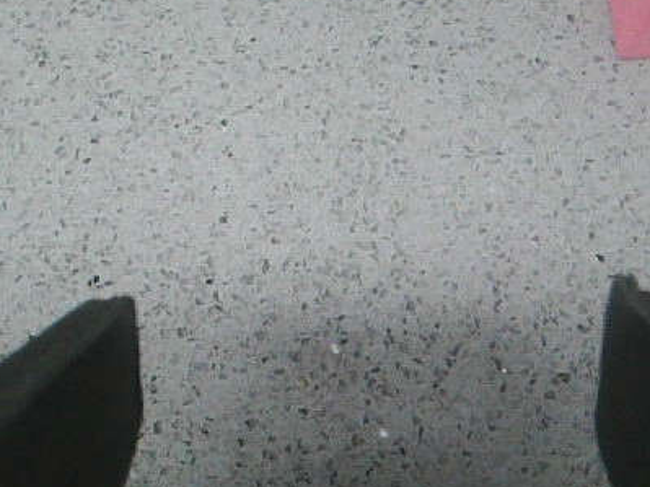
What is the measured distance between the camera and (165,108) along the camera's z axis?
0.838 feet

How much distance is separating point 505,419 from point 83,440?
5.83 inches

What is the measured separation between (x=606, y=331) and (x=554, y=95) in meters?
0.157

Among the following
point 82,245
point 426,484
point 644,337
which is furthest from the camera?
point 82,245

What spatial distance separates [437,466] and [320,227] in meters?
0.074

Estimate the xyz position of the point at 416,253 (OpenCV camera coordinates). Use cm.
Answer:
(2.7, 0.3, 23.7)

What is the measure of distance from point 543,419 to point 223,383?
8.8cm

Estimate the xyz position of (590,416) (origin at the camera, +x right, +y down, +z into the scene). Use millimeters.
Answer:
(72, 46, 220)

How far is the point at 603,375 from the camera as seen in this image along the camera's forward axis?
0.363 feet

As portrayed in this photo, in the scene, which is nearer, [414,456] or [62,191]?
[414,456]

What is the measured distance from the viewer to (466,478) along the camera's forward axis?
21.7cm

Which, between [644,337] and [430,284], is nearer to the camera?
[644,337]

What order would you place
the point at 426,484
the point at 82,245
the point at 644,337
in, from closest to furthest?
the point at 644,337, the point at 426,484, the point at 82,245

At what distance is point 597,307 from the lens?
0.752ft

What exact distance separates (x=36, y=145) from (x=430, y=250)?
0.126m

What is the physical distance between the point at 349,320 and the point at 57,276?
85 millimetres

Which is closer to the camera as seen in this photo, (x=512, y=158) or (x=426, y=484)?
(x=426, y=484)

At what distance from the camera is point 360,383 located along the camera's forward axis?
8.88 inches

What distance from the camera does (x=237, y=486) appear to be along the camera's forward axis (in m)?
0.219

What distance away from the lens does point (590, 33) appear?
0.258 meters

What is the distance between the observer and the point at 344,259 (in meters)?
0.237

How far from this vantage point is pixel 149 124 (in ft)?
0.832

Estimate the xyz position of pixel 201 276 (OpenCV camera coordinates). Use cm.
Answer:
(-3.6, 0.9, 23.7)
